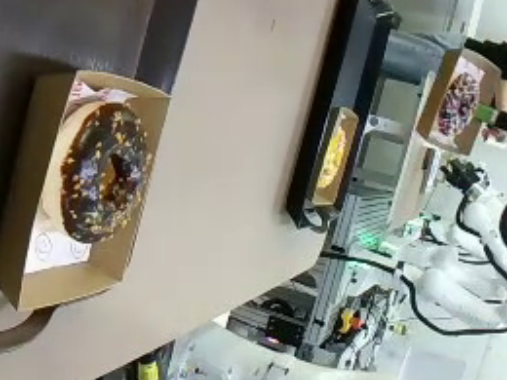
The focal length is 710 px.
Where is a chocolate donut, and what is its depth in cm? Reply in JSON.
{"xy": [108, 156], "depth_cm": 44.3}
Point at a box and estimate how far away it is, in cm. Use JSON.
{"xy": [100, 271], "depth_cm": 49.8}
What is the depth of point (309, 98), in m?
0.953
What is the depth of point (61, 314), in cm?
50.3
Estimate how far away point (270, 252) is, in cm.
98.1
